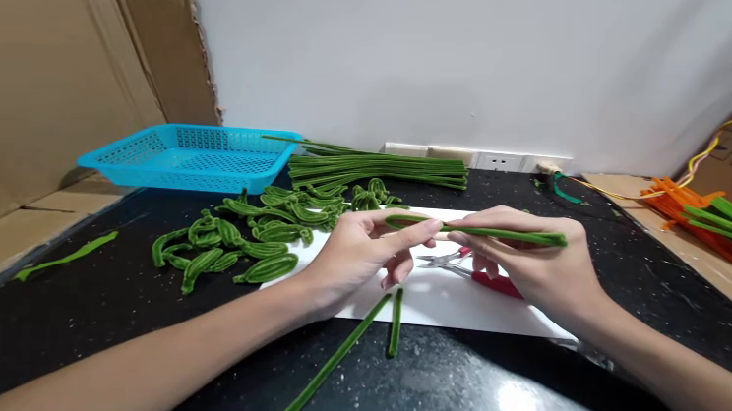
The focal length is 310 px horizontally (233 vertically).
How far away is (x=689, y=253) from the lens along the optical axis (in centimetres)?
39.8

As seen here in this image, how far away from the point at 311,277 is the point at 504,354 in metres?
0.186

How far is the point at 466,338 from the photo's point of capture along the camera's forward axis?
0.301 metres

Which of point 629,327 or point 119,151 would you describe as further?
point 119,151

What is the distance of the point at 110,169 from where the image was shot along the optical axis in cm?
46.8

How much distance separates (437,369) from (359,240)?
146 millimetres

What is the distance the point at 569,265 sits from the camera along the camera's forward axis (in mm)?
244

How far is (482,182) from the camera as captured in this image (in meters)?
0.538

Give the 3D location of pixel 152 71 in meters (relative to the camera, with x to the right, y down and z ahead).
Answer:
(-0.367, -0.304, 0.485)

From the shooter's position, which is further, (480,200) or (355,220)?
(480,200)

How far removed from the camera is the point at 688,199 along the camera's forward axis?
425 mm

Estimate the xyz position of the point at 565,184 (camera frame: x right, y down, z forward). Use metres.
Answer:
(0.353, -0.053, 0.534)

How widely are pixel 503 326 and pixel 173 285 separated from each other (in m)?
0.324

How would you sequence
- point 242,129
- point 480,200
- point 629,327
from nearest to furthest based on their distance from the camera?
point 629,327 → point 480,200 → point 242,129

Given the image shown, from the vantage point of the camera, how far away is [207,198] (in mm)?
475

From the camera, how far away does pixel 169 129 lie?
0.573 m

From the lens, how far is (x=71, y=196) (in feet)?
1.520

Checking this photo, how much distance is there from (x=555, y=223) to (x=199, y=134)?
24.07 inches

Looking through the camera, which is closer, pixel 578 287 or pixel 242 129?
pixel 578 287

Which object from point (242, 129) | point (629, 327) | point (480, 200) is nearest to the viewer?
point (629, 327)

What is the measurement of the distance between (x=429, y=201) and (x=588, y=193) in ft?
0.916

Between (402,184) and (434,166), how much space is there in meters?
0.070

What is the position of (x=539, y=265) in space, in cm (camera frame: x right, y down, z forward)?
(13.2, 5.7, 24.5)
